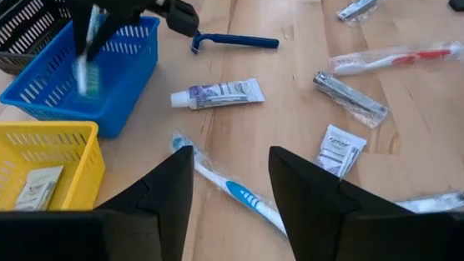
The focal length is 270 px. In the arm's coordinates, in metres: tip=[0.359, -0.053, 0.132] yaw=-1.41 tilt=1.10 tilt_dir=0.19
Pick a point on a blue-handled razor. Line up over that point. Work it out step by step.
Blue-handled razor: pixel (235, 41)
Spot straight below the gripper: (230, 255)
Error right in the picture: about 0.020 m
Error up in the picture: about 0.252 m
Picture right, in the arm's axes = (cos(yaw), sin(yaw)) = (cos(-1.41), sin(-1.41)) = (0.160, -0.987)
Picture up, in the arm's axes = (-sin(yaw), cos(yaw)) = (0.987, 0.160)
Move = error right * picture right + error up * picture up = 0.020 * (0.160, -0.987) + 0.252 * (0.987, 0.160) = (0.252, 0.021) m
New position = tip + move = (0.359, -0.053) + (0.252, 0.021) = (0.611, -0.032) m
Distance to move = sqrt(0.252^2 + 0.021^2) = 0.253 m
Lined up already (within 0.02 m)? 0.253 >= 0.02, so no
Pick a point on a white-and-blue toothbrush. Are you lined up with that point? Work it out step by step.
White-and-blue toothbrush: pixel (227, 188)
Spot straight below the gripper: (230, 255)
Error right in the picture: about 0.000 m
Error up in the picture: about 0.051 m
Picture right, in the arm's axes = (cos(yaw), sin(yaw)) = (cos(-1.41), sin(-1.41)) = (0.160, -0.987)
Picture up, in the arm's axes = (-sin(yaw), cos(yaw)) = (0.987, 0.160)
Move = error right * picture right + error up * picture up = 0.000 * (0.160, -0.987) + 0.051 * (0.987, 0.160) = (0.050, 0.008) m
New position = tip + move = (0.359, -0.053) + (0.050, 0.008) = (0.409, -0.045) m
Distance to move = sqrt(0.050^2 + 0.008^2) = 0.051 m
Lined up (within 0.02 m)? 0.051 >= 0.02, so no
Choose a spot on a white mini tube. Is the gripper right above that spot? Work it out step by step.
White mini tube: pixel (216, 95)
Spot straight below the gripper: (230, 255)
Error right in the picture: about -0.008 m
Error up in the picture: about 0.150 m
Picture right, in the arm's axes = (cos(yaw), sin(yaw)) = (cos(-1.41), sin(-1.41)) = (0.160, -0.987)
Picture up, in the arm's axes = (-sin(yaw), cos(yaw)) = (0.987, 0.160)
Move = error right * picture right + error up * picture up = -0.008 * (0.160, -0.987) + 0.150 * (0.987, 0.160) = (0.147, 0.032) m
New position = tip + move = (0.359, -0.053) + (0.147, 0.032) = (0.506, -0.021) m
Distance to move = sqrt(0.147^2 + 0.032^2) = 0.150 m
Lined up (within 0.02 m)? 0.150 >= 0.02, so no
